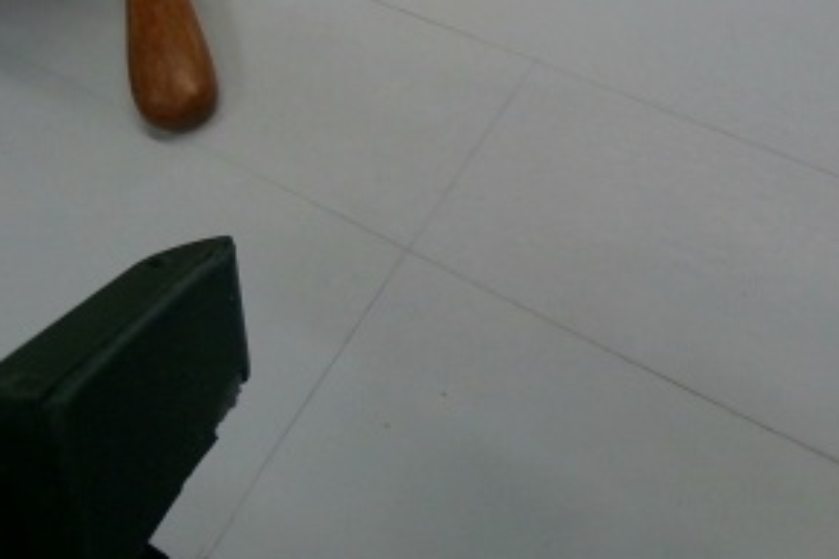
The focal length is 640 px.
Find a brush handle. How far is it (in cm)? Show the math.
Location: (167, 45)
Edges: (128, 27), (194, 13)
Span in the image = √((194 - 128)² + (27 - 13)²) = 67 px
Physical span ≈ 2.4 cm
Distance from the camera = focal length · physical span / span in the image = 640 · 2.4 / 67 = 22.9 cm
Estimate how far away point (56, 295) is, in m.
0.207
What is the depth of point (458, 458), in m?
0.179
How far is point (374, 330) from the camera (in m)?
0.197
